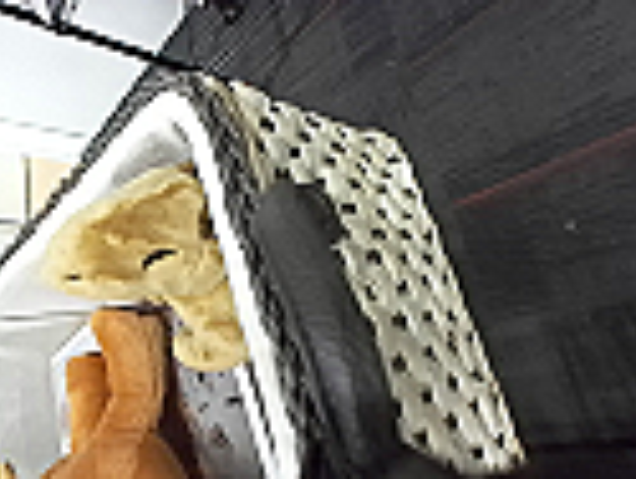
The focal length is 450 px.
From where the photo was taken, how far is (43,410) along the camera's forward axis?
1.321ft

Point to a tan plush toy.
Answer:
(155, 257)

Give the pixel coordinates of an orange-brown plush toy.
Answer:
(129, 384)

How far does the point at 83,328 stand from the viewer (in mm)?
417

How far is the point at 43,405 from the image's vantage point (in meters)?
0.41

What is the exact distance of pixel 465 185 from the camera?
2.228 feet

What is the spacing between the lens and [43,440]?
1.290 ft
